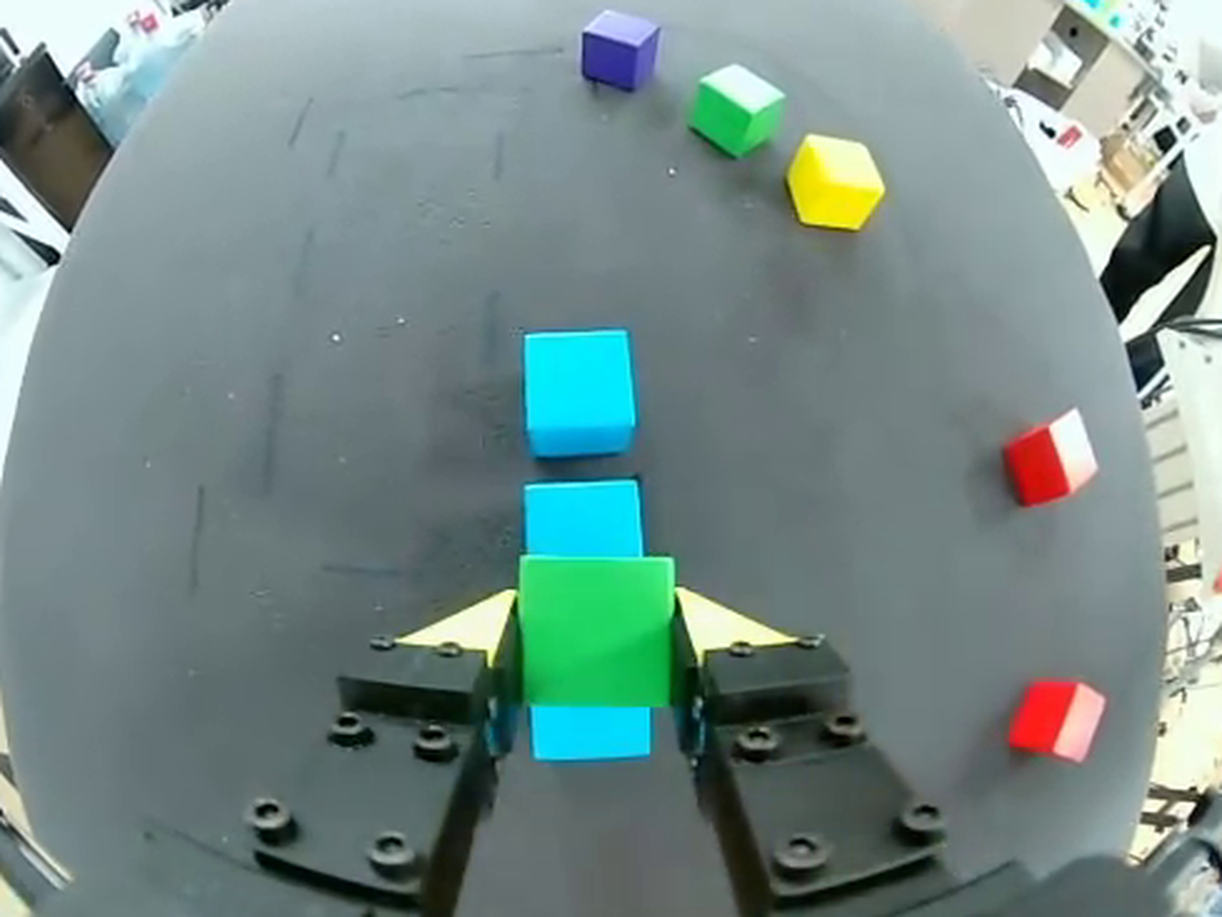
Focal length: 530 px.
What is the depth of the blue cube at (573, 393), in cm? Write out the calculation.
Actual size ≈ 3.0 cm
Endpoints: (524, 396), (632, 391)
Apparent size = √((632 − 524)² + (396 − 391)²) = 108 px
Distance = focal length × actual size / apparent size = 530 × 3.0 / 108 = 14.7 cm
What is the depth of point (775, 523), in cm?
16.7
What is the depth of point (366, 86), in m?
0.24
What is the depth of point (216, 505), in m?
0.16
